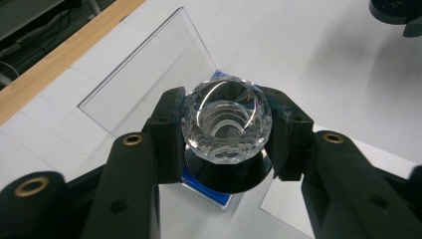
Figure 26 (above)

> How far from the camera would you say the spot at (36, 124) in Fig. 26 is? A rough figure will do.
~28 cm
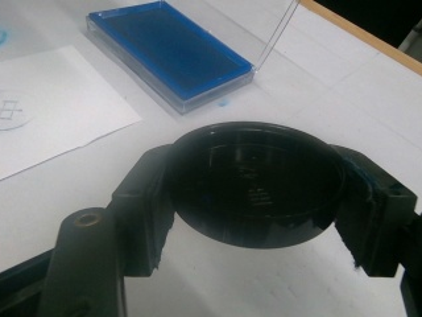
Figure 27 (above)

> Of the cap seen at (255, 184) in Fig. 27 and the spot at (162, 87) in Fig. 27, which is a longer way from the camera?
the spot at (162, 87) in Fig. 27
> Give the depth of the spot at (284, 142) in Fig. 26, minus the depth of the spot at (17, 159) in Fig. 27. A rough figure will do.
-9 cm
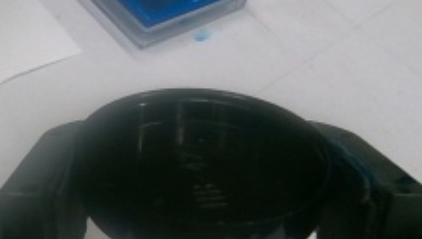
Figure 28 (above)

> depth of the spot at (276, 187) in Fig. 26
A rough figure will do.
~20 cm
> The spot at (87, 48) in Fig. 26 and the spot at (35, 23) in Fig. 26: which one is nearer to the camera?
the spot at (87, 48) in Fig. 26
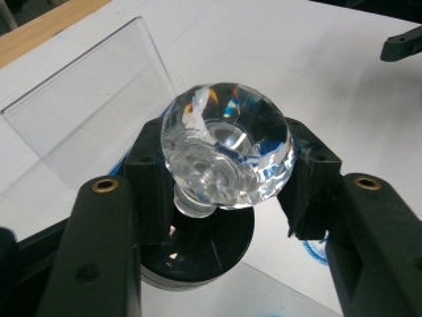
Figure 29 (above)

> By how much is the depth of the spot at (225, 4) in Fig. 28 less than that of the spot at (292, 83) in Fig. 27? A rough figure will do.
4 cm
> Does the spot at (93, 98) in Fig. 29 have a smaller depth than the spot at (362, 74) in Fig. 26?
yes
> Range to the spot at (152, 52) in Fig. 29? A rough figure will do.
~26 cm
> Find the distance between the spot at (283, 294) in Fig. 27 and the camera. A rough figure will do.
~15 cm
